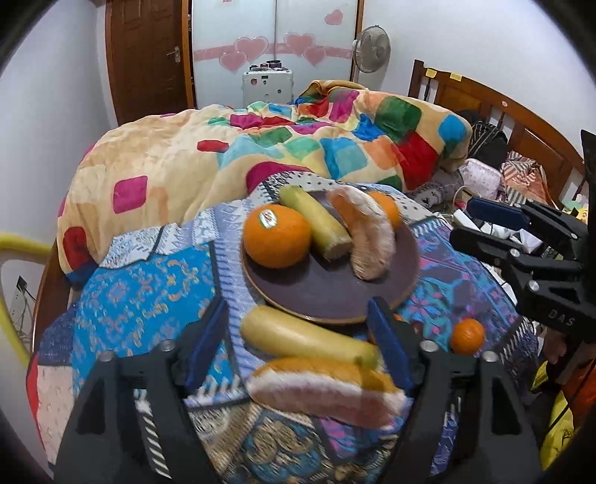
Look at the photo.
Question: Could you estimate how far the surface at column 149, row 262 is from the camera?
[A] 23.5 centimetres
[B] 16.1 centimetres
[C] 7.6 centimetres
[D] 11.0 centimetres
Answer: A

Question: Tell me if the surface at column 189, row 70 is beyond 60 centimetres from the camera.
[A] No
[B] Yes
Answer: B

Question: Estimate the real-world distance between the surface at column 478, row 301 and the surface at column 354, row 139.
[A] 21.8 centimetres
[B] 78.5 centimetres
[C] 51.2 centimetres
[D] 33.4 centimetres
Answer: C

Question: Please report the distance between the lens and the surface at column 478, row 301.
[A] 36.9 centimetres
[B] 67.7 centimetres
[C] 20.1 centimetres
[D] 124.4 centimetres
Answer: C

